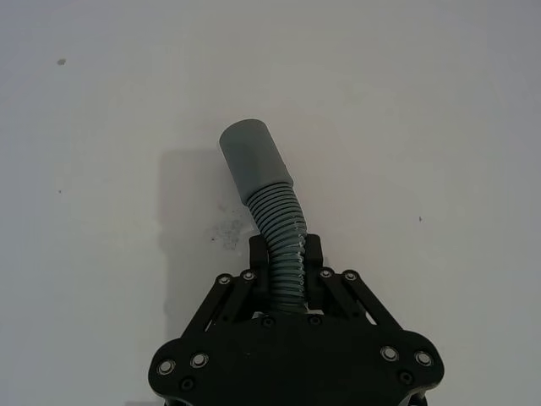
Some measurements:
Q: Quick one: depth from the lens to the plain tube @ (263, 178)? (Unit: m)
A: 0.171 metres
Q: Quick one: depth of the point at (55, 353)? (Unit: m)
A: 0.154 metres
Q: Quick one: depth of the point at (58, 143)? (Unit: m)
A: 0.192 metres
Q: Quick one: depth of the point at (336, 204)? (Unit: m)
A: 0.187 metres
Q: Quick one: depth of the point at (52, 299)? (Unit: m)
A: 0.162 metres
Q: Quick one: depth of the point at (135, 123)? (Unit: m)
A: 0.197 metres
